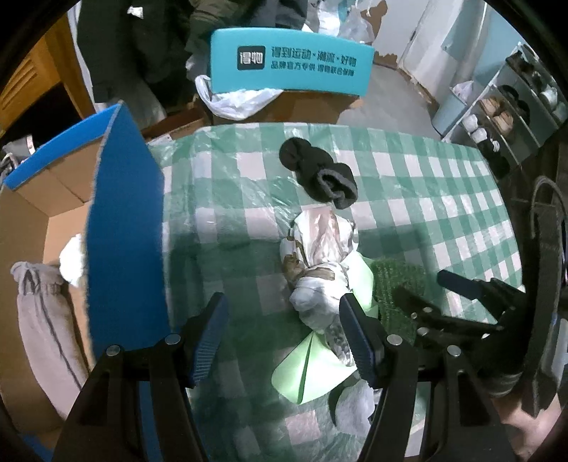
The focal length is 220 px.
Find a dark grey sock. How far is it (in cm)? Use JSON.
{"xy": [321, 175], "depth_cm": 18.9}
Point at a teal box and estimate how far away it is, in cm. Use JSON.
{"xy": [291, 62], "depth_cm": 31.7}
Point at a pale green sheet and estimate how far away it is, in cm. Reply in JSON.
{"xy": [312, 373], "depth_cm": 16.6}
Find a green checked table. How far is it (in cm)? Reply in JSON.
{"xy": [444, 199], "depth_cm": 27.1}
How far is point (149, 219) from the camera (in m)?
0.161
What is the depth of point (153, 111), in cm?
52.9
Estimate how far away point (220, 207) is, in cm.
19.7
